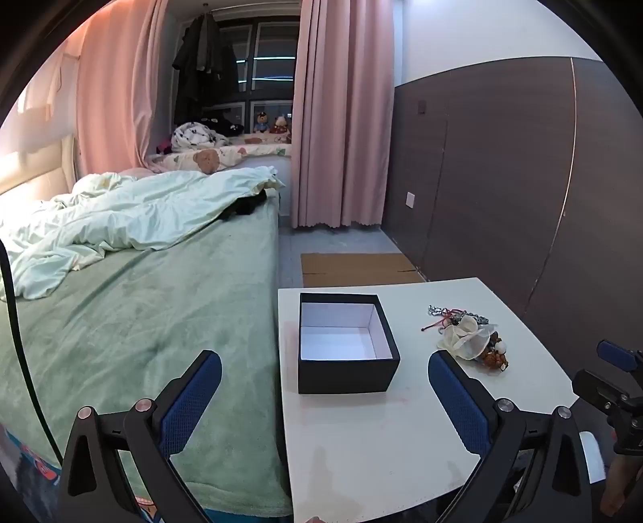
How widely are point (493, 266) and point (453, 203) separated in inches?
15.64

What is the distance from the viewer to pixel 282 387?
265 mm

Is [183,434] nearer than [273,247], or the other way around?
[183,434]

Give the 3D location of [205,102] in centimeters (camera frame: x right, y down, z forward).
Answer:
(-123.5, -184.6, 187.7)

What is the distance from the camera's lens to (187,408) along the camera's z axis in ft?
0.228

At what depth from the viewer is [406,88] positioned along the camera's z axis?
125.4 centimetres

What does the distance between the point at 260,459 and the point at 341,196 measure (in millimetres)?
1735

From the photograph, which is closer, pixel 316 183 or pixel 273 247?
pixel 273 247

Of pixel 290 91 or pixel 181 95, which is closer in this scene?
pixel 181 95

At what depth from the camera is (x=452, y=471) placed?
6.64 inches

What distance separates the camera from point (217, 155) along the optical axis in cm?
153.0

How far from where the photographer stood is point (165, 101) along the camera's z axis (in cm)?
156.3

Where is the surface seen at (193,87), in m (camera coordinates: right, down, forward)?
(-1.083, -1.610, 1.384)

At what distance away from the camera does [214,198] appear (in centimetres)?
73.8

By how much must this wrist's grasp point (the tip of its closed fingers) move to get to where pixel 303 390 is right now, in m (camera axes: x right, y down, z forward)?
(-0.021, 0.087, 0.123)

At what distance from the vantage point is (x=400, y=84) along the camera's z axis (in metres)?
1.353

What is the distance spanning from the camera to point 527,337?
1.068 ft

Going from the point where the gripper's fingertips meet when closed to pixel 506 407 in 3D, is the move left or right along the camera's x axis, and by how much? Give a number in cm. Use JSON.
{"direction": "right", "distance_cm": 6.0}

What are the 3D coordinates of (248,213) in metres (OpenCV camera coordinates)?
(-0.256, -0.224, 0.798)

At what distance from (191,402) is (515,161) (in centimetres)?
103.5

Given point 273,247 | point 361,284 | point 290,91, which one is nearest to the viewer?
point 273,247

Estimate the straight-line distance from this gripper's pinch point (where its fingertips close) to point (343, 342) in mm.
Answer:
209

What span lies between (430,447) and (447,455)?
0.076 ft

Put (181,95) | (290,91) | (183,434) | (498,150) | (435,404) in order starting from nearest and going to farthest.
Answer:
(183,434), (435,404), (498,150), (181,95), (290,91)

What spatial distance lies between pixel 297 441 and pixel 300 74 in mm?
1789

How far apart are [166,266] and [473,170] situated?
1.168m

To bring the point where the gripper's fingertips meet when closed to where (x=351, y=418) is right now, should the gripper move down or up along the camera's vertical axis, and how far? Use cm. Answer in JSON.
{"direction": "down", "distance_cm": 11.4}
